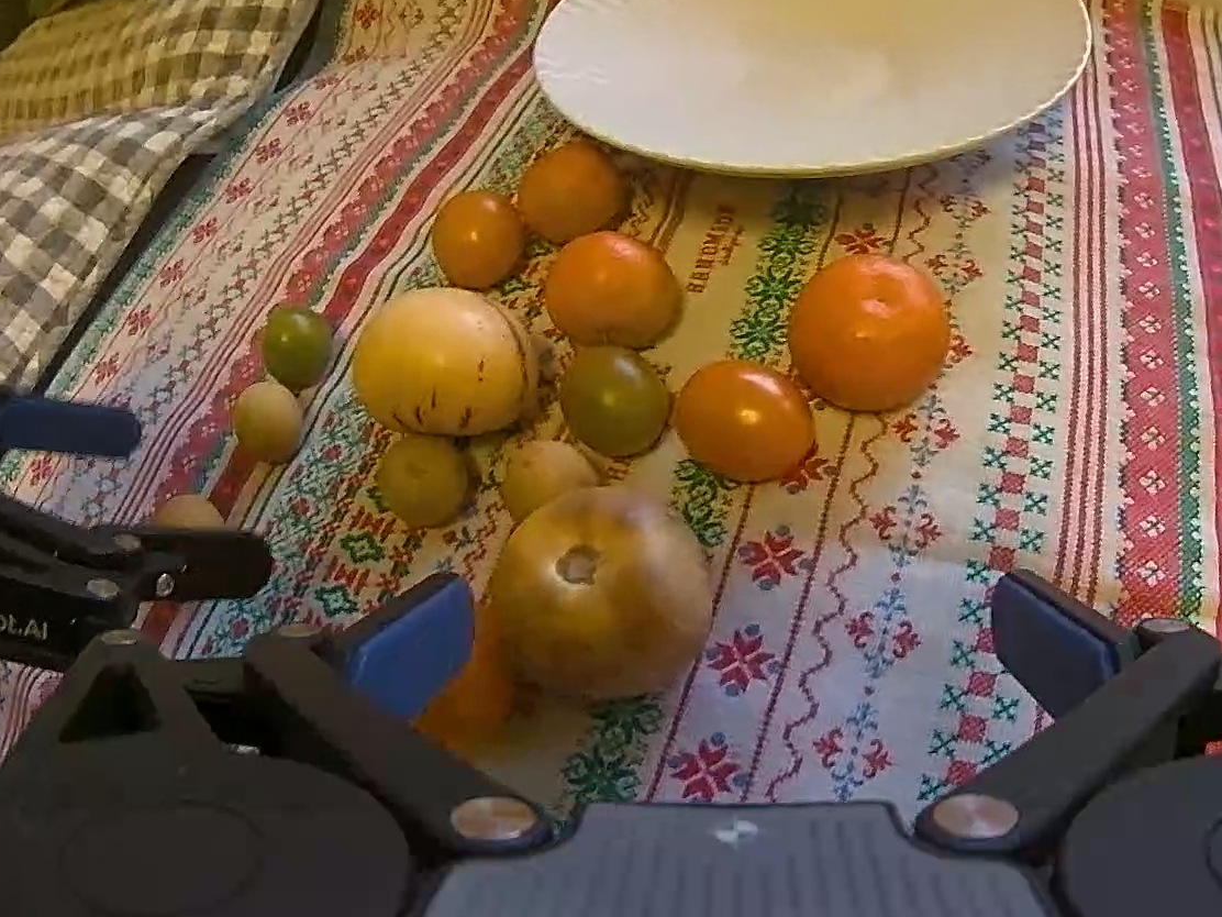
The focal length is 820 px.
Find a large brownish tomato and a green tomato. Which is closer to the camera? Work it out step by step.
Large brownish tomato: at (601, 593), depth ~ 16.9 cm
Green tomato: at (298, 342), depth ~ 25.7 cm
Comparison: 16.9 < 25.7
Closer: large brownish tomato
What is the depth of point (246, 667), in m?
0.076
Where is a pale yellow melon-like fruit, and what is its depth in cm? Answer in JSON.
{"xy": [441, 363], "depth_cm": 21.0}
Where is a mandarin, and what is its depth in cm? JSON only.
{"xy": [869, 333], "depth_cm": 20.9}
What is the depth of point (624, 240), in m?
0.240
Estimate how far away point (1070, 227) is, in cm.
26.9
